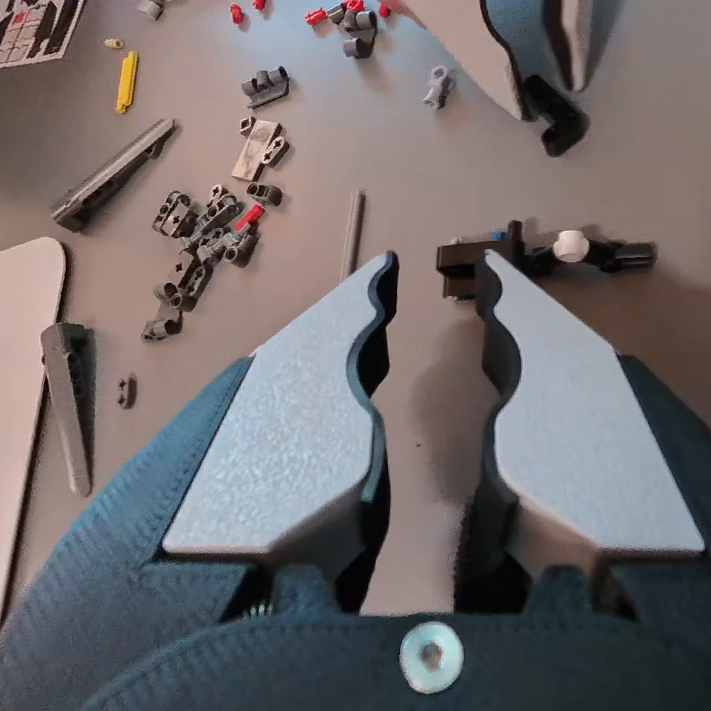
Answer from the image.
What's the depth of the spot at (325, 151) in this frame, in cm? That's 23.0 cm.
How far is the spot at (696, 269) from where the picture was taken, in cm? 13.8 cm.
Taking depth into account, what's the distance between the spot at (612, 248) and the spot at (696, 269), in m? Roughly 0.026 m.
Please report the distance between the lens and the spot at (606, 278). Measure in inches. 6.0 in from the camera.
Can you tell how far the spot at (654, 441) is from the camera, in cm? Maybe 7.2 cm.
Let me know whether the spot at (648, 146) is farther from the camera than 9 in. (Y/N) N
